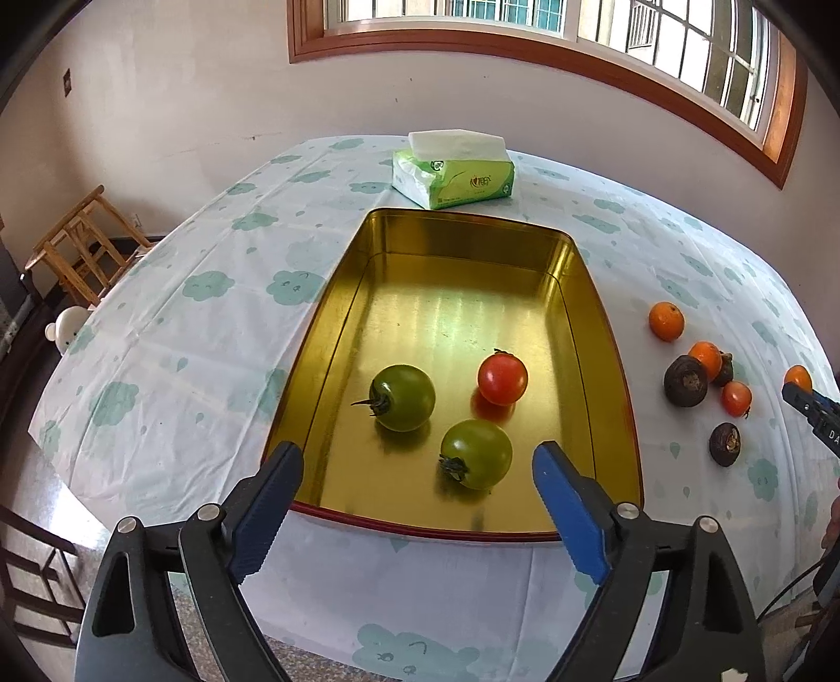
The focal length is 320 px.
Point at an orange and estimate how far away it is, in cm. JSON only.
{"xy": [666, 320], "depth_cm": 22.7}
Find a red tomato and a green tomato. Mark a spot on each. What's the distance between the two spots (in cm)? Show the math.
Red tomato: at (503, 375), depth ≈ 18.2 cm
Green tomato: at (476, 453), depth ≈ 14.7 cm
Gap across the image ≈ 4.1 cm
Depth gap = 18.2 - 14.7 = 3.5 cm
Distance = √(gap across the image² + depth gap²) = √(4.1² + 3.5²) = 5.4 cm
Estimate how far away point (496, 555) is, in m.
0.143
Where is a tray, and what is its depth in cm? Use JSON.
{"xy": [427, 289], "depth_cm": 26.2}
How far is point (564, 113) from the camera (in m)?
0.577
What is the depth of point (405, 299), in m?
0.253
